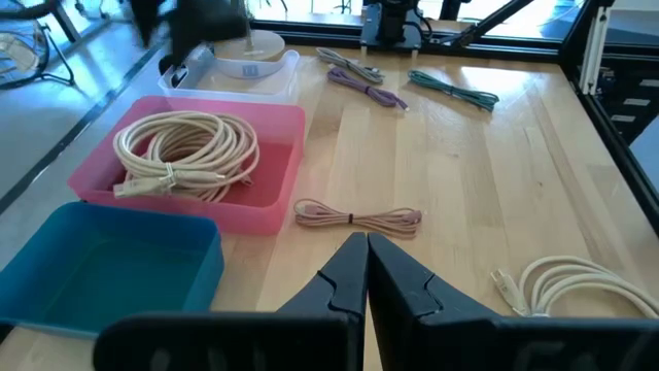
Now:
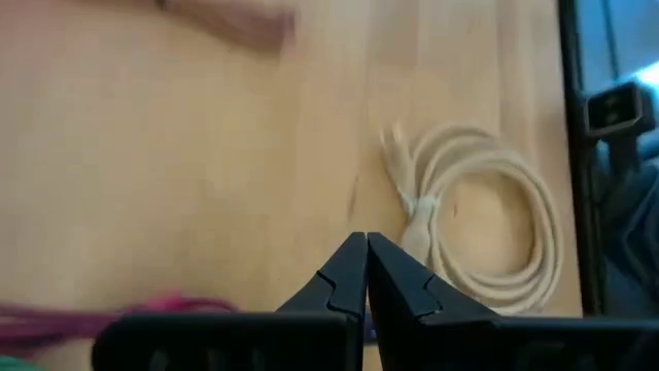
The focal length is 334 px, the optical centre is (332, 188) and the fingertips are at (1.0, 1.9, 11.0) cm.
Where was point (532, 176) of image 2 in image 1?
[637, 292]
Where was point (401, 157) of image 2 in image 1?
[509, 285]
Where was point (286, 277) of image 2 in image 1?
out of view
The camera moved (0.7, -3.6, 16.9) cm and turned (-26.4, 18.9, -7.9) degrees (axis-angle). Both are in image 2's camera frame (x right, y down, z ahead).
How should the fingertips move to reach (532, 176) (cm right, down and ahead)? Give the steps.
In image 1: (637, 292)
Lens distortion: small
Corrected for the turn = (637, 292) rotated by (26.4, -18.9, 7.9) degrees = (465, 154)
Disparity in x = 465 - 532 = -67 px
Pixels from centre = 465 - 332 = 133 px
Depth = (focal length * move right - pixels from centre * move ahead) / disparity = (334 * 0.7 - 133 * 16.9) / (-67) = (233.8 - 2247.7) / (-67) = -2013.9 / (-67) = 30.1 cm
Right of the camera ≈ 18.2 cm
Down from the camera ≈ -1.1 cm
Offset = (right, down, depth) - fingertips = (18.2, -1.1, 30.1) - (1.0, 1.9, 11.0) = (17.2, -3.0, 19.1) cm
Between the fingers? no
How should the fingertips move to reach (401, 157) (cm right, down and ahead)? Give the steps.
In image 1: (509, 285)
Lens distortion: small, but the parallax is too slight for a reliable depth
Depth ≈ 26.3 cm
Right of the camera = (x - centre x) * depth / focal length = (401 - 332) * 26.3 / 334 = 5.4 cm
Down from the camera = (y - centre y) * depth / focal length = (157 - 188) * 26.3 / 334 = -2.4 cm
Offset = (right, down, depth) - fingertips = (5.4, -2.4, 26.3) - (1.0, 1.9, 11.0) = (4.4, -4.3, 15.3) cm
Between the fingers? no
